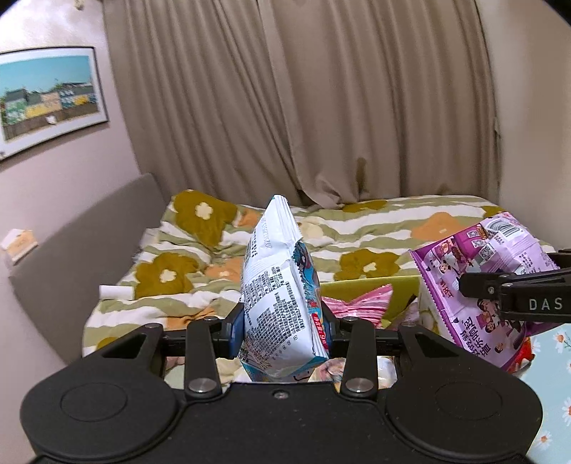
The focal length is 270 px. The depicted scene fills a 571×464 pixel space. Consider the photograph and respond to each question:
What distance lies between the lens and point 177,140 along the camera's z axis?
135.1 cm

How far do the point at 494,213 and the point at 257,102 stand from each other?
130.0 centimetres

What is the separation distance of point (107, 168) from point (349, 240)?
128.9 centimetres

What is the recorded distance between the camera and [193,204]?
1145 mm

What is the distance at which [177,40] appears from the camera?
1031 millimetres

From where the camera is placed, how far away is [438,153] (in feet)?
3.980

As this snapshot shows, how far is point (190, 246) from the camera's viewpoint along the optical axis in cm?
113.7

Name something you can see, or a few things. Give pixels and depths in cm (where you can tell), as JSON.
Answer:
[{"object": "yellow-green box", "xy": [368, 284]}, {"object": "light blue daisy cloth", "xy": [550, 364]}, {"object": "pink packet", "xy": [357, 303], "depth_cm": 32.7}, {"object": "grey headboard", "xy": [89, 250], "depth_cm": 92.3}]

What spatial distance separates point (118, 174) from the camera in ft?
4.149

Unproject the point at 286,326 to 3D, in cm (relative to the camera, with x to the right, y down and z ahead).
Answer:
(0.2, 3.2, 10.5)

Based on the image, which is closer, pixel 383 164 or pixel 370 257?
pixel 370 257

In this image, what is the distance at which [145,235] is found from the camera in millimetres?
1251

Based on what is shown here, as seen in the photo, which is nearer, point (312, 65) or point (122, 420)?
point (122, 420)

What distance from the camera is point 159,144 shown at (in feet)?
4.476

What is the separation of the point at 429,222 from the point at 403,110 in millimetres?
643

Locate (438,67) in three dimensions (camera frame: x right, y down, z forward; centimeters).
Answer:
(80.1, -92.6, 94.9)

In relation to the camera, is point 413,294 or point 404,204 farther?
point 404,204

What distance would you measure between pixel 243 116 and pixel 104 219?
0.865 meters
